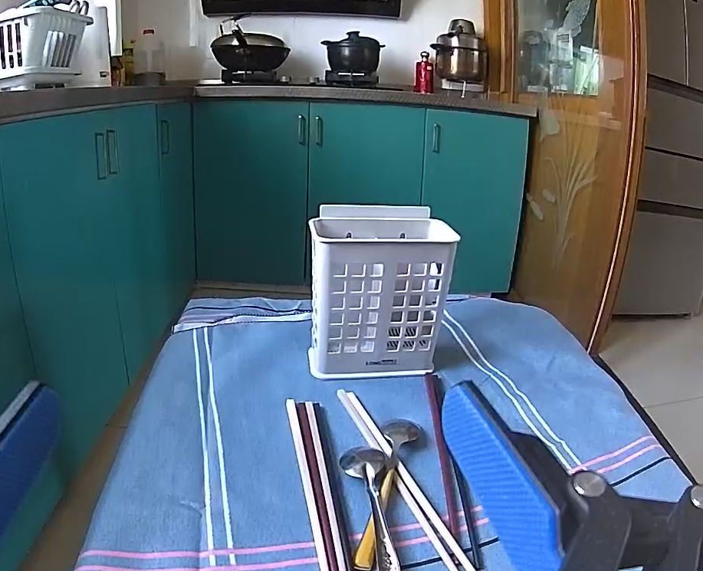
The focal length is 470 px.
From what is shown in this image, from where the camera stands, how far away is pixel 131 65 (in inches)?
62.60

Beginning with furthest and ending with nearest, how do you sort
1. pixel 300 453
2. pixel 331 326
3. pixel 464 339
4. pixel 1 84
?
pixel 1 84
pixel 464 339
pixel 331 326
pixel 300 453

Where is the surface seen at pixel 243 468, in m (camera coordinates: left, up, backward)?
(0.084, -0.154, -0.366)

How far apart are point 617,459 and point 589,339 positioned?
1.034 m

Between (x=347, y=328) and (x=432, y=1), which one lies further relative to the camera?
(x=432, y=1)

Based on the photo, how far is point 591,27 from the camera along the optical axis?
3.928 ft

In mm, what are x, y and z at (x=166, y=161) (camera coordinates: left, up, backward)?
(554, 378, -1317)

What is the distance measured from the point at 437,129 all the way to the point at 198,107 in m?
0.879

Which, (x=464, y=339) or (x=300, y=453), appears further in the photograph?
(x=464, y=339)

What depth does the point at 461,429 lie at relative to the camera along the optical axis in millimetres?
118

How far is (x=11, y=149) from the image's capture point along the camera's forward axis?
55.0 cm

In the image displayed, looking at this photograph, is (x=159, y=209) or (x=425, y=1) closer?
(x=159, y=209)

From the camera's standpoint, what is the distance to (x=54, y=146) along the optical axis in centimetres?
67.5

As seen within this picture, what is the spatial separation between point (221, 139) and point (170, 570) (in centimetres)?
156.6

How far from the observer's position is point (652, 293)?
178.8 cm

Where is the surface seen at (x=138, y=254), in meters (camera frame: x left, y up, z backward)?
(0.556, 0.077, -1.145)

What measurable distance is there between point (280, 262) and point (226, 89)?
686 mm

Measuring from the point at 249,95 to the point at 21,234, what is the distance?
1130 millimetres

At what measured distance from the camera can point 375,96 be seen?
1586mm

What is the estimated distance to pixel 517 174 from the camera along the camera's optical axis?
1.745 meters

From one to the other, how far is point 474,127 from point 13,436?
1.782 m

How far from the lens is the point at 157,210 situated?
1.278 m

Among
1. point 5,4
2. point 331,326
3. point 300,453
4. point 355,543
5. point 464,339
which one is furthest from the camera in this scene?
point 5,4
